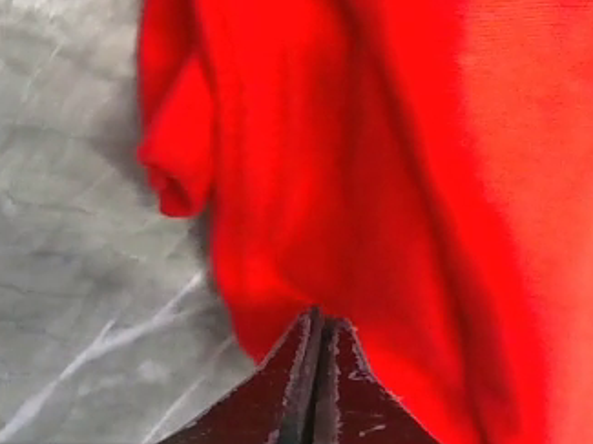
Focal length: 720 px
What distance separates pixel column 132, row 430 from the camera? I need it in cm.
~16.5 centimeters
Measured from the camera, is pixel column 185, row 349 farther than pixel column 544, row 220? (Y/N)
Y
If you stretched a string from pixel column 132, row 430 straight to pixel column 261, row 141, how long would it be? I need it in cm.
~7.9 centimeters
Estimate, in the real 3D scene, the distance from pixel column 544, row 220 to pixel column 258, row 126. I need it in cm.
~5.3 centimeters
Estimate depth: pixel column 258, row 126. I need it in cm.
~12.8 centimeters
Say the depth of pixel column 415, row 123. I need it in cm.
~11.4 centimeters
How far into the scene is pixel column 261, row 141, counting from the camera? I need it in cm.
~12.9 centimeters
